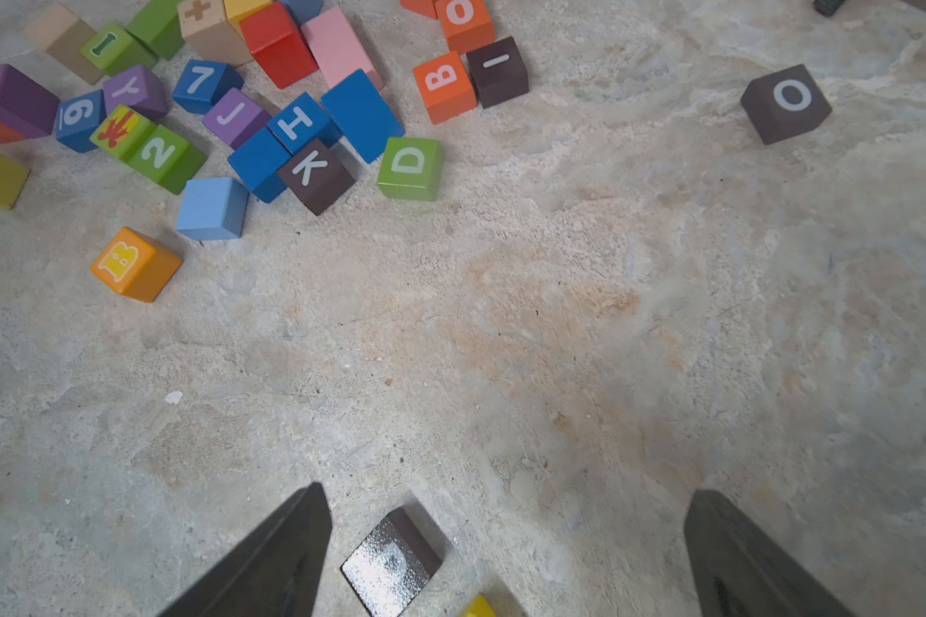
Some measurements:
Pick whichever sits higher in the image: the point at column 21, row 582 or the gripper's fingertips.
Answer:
the gripper's fingertips
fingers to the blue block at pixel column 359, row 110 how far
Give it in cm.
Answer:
21.8 centimetres
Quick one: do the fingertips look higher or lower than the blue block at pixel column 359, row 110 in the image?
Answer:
lower
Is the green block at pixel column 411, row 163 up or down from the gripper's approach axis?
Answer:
up
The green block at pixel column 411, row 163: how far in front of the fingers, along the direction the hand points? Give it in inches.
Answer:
6.7 inches
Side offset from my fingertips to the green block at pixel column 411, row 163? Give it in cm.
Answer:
left: 5.6 centimetres
